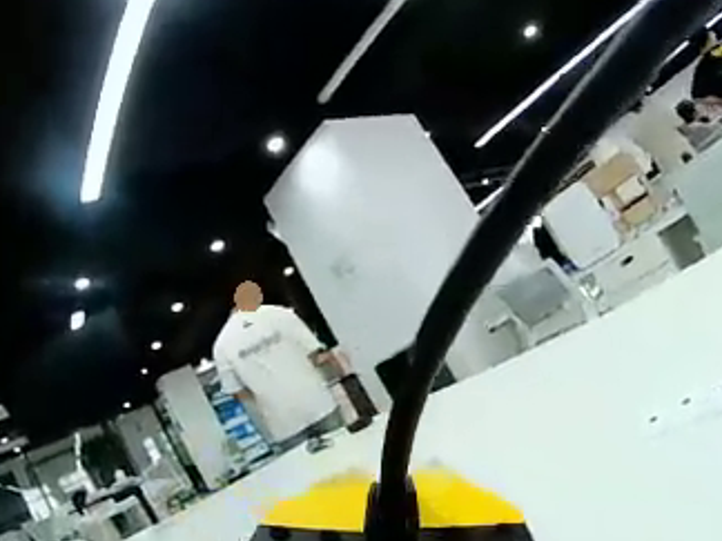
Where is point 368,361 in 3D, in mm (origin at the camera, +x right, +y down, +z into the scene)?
(53, 659, 3353)

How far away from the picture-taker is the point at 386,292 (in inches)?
122.88

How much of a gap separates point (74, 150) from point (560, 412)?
3168mm

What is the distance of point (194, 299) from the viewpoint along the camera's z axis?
548.1cm

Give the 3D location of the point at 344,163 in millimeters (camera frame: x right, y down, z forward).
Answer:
(-117, -723, 3140)

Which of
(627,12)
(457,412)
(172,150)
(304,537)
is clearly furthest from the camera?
(627,12)

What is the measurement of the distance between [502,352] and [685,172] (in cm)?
205.9

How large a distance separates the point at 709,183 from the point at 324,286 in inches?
109.26

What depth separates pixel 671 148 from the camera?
259.7 centimetres

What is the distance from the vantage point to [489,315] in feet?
10.067

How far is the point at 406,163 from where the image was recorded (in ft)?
11.295

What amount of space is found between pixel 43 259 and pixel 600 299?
161.74 inches

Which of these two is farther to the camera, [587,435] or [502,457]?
[502,457]

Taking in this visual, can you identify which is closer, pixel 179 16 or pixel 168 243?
pixel 179 16

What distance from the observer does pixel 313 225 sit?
344.2cm

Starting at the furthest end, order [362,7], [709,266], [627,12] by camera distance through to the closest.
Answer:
[627,12] → [362,7] → [709,266]

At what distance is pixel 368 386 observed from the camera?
134.34 inches

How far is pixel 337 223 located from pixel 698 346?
2.959 metres

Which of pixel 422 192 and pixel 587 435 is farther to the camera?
pixel 422 192

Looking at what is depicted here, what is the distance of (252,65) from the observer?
2.879m

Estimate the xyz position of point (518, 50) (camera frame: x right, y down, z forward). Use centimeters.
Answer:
(151.5, -214.6, 404.9)

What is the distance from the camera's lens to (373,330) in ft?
10.713

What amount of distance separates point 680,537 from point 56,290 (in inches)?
188.52
